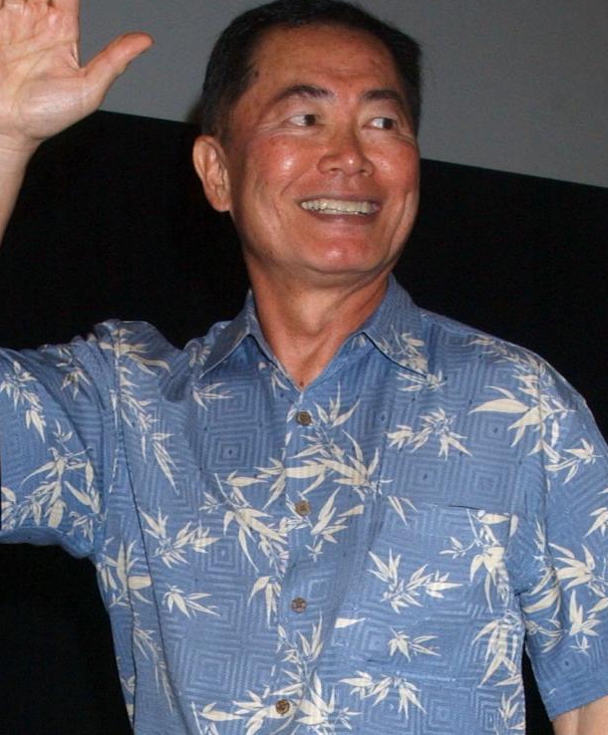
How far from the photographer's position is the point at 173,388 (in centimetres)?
166

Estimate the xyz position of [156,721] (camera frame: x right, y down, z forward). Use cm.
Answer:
(-15, 36, 148)

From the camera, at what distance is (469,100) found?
279 centimetres

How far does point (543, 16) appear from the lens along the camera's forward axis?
2.88 metres

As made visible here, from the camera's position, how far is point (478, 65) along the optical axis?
2.81 m

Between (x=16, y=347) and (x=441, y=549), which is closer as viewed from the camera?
(x=441, y=549)

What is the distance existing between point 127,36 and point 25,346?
99 cm

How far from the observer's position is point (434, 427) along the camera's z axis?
1.55 metres

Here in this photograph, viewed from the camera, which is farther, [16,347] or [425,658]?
[16,347]

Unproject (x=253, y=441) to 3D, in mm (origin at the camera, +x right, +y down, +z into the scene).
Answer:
(-54, 79, 1588)

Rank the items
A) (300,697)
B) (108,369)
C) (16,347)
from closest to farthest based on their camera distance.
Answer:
(300,697) → (108,369) → (16,347)

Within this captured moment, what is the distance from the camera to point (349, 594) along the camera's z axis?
1437mm

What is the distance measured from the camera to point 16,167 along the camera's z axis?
4.58 ft

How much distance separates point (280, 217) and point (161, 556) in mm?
407

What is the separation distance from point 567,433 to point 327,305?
0.32 meters

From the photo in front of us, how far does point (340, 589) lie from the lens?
1.45 metres

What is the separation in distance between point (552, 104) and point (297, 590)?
165 centimetres

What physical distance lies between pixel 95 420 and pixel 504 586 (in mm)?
480

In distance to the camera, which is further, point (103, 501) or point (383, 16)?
point (383, 16)

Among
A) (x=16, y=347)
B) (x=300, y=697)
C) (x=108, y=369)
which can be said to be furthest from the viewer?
(x=16, y=347)

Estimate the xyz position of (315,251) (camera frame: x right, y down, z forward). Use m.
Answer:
(0.01, -0.13, 1.63)

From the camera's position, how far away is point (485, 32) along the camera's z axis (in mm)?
2816

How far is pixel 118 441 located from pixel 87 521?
93mm
